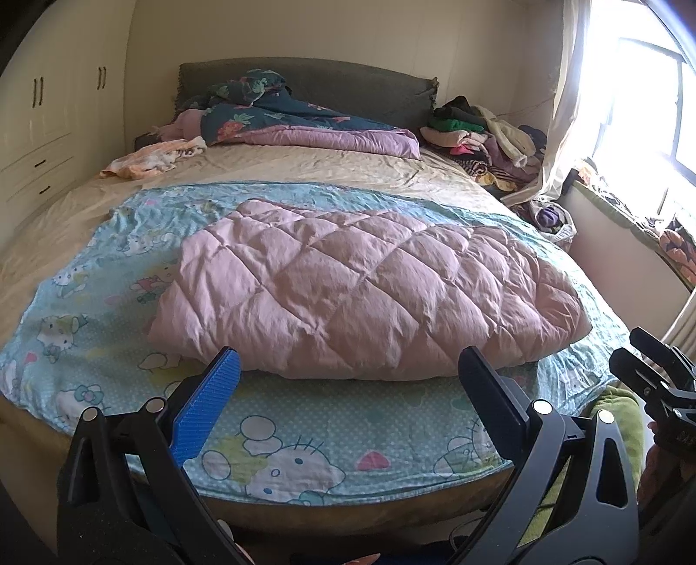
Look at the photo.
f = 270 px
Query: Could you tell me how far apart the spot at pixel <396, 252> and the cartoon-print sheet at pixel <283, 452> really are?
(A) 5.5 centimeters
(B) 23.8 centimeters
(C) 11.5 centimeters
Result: B
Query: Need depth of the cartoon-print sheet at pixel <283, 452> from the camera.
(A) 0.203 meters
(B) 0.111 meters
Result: A
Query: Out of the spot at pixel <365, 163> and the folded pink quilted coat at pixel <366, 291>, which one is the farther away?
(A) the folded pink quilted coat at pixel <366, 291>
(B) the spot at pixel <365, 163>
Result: B
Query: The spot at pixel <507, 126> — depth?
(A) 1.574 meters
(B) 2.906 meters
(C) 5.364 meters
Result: A
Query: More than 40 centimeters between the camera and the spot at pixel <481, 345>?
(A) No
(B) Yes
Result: A
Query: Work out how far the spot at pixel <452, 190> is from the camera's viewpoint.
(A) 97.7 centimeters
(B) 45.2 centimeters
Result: A
